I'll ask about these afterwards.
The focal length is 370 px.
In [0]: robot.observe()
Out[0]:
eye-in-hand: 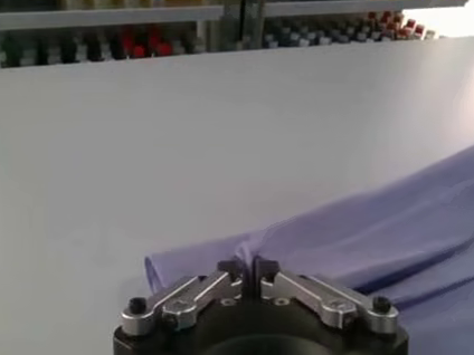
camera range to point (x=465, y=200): 318 millimeters
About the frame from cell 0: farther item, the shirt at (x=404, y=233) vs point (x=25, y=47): point (x=25, y=47)
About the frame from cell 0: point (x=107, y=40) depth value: 1147 millimeters
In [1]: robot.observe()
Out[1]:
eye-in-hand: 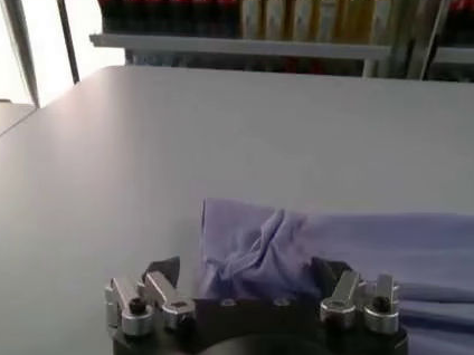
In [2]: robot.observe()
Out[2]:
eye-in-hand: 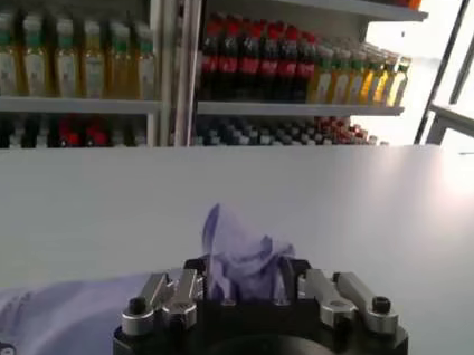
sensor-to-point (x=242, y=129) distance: 1395 millimeters
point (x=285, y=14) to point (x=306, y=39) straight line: 303 millimeters
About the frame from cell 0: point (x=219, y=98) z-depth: 466 millimeters
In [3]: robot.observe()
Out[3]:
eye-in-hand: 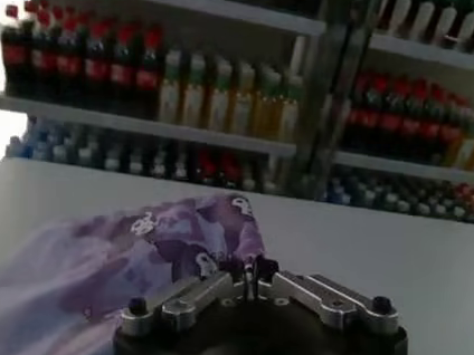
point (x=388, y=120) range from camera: 1163 millimeters
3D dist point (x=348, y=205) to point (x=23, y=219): 1102 millimeters
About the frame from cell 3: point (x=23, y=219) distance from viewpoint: 413 millimeters
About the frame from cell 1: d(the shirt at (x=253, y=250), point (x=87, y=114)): 305 millimeters
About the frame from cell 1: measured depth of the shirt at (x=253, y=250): 253 millimeters
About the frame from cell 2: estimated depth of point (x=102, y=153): 547 millimeters
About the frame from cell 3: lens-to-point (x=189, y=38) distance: 1262 millimeters
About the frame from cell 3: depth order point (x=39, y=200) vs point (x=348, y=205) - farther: point (x=348, y=205)
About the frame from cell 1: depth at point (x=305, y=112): 475 millimeters
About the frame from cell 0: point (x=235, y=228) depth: 299 millimeters
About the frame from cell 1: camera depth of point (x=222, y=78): 572 millimeters
